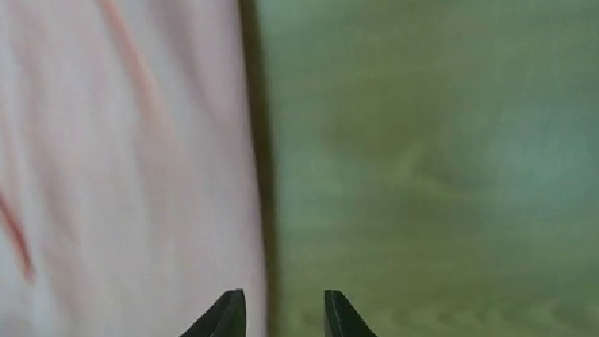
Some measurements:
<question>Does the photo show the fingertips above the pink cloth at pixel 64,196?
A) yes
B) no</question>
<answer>B</answer>
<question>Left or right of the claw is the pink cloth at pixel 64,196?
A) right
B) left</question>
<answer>B</answer>
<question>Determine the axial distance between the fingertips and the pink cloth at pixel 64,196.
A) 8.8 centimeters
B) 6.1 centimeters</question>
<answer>A</answer>
